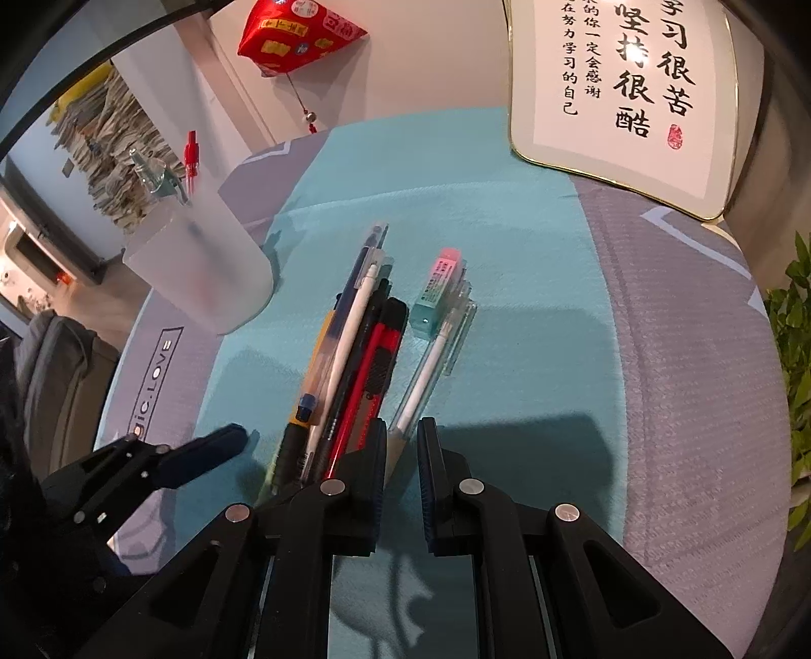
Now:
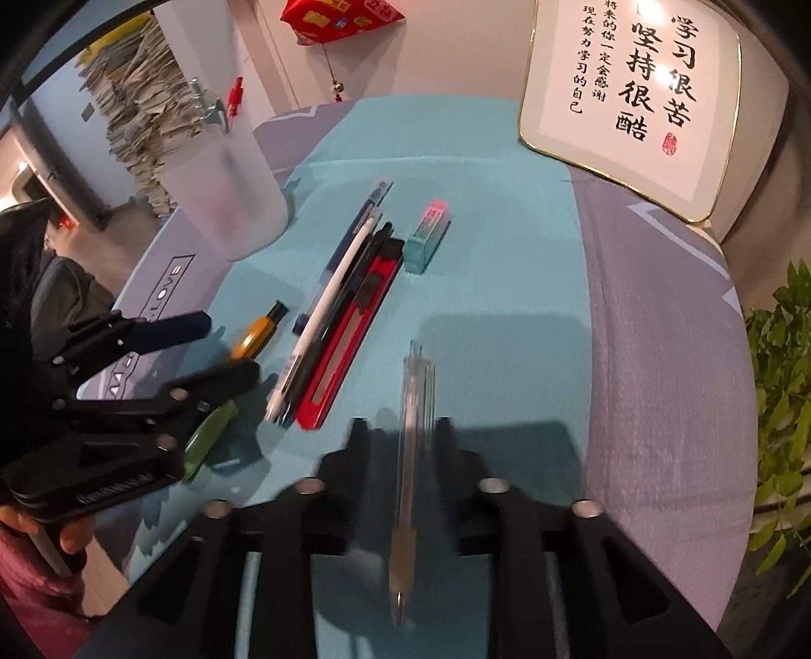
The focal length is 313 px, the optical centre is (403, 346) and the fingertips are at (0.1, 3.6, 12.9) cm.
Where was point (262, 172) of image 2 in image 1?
[234, 235]
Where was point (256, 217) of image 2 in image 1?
[236, 285]
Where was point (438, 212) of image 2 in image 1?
[450, 265]
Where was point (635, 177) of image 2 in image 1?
[643, 180]
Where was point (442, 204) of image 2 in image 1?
[454, 253]
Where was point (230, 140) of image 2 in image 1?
[190, 209]
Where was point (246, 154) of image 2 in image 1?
[212, 221]
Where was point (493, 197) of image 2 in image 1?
[497, 230]
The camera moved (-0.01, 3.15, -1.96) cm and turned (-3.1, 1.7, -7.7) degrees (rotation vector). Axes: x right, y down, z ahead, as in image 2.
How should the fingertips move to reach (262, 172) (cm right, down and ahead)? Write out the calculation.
Match in image 1: (234, 235)
Lens distortion: too large to triangulate
Estimated depth: about 18.2 cm
Right of the camera: about -10.1 cm
Down from the camera: about -12.4 cm
Offset = (right, down, depth) - fingertips = (-10.1, -12.4, 18.2) - (0.1, 3.6, 12.9) = (-10.2, -16.0, 5.3) cm
Between the fingers? no
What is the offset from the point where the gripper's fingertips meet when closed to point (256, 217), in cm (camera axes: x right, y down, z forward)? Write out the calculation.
Match in image 1: (236, 285)
Lens distortion: too large to triangulate
Estimated depth: about 19.4 cm
Right of the camera: about -10.6 cm
Down from the camera: about -9.3 cm
Offset = (right, down, depth) - fingertips = (-10.6, -9.3, 19.4) - (0.1, 3.6, 12.9) = (-10.7, -12.9, 6.5) cm
Between the fingers? no
